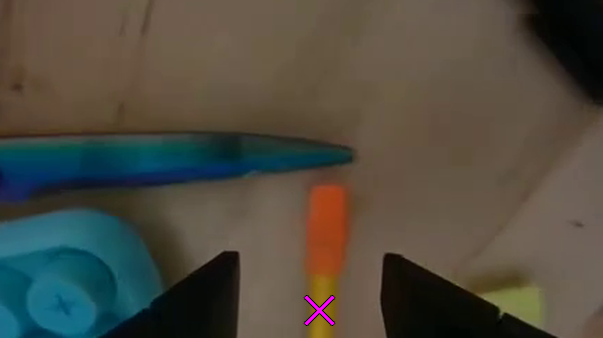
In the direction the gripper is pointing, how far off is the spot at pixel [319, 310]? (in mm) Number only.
17

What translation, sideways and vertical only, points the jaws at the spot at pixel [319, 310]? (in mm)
right: 3, down: 20

